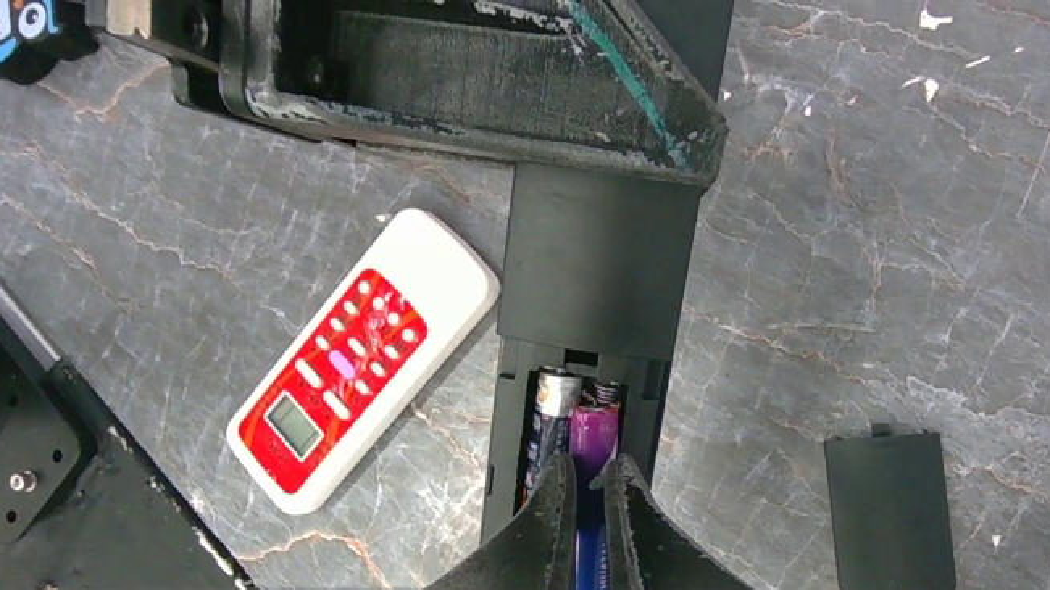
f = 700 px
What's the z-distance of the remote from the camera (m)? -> It's about 0.277 m away.
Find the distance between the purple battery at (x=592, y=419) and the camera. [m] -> About 0.147 m from the camera.
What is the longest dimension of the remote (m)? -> It measures roughly 0.134 m.
